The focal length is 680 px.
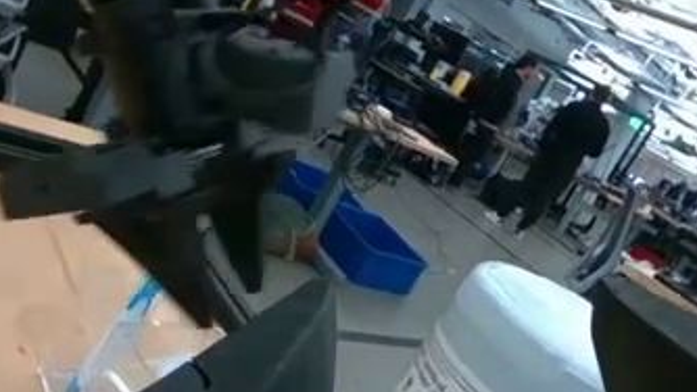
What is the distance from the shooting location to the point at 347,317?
287.2 centimetres

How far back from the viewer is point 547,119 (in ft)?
15.702

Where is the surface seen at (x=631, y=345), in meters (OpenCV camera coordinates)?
(0.038, 0.020, 0.089)

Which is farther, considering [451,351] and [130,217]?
[130,217]

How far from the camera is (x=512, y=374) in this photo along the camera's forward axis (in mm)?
255

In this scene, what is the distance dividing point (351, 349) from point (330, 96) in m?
2.471

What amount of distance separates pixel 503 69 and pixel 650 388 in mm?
4901

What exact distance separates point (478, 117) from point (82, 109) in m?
2.880

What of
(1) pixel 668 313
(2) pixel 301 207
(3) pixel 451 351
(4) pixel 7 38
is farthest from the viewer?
(2) pixel 301 207

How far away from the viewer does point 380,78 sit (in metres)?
4.647

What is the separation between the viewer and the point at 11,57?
209.9 cm

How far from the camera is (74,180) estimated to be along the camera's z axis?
25.2cm

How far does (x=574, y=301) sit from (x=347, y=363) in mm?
2323

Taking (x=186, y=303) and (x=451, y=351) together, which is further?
(x=186, y=303)

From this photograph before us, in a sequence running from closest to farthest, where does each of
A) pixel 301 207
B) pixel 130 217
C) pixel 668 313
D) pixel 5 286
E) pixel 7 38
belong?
pixel 668 313 → pixel 130 217 → pixel 5 286 → pixel 7 38 → pixel 301 207

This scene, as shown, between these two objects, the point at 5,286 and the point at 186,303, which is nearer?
the point at 186,303

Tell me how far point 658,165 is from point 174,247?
4.792 metres

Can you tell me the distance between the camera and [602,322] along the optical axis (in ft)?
0.328

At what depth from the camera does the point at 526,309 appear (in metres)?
0.274

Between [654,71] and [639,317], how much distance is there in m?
5.113

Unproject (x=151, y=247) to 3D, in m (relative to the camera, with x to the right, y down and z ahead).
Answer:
(-0.089, 0.023, 0.314)

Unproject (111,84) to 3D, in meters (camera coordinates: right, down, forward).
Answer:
(-0.105, -0.050, 0.310)

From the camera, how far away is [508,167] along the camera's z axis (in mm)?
4934
